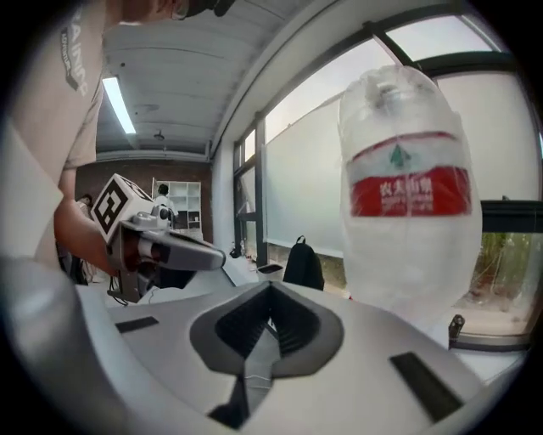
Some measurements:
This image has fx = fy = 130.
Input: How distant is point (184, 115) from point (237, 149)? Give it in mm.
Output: Looks like 1173 millimetres.
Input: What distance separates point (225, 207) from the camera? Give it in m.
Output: Maybe 2.271 metres.
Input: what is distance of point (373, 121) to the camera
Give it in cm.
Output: That's 12.3 centimetres.
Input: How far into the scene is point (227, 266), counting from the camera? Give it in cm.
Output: Around 202.5 centimetres.
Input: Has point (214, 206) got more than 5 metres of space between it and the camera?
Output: no
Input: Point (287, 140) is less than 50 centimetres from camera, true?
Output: no
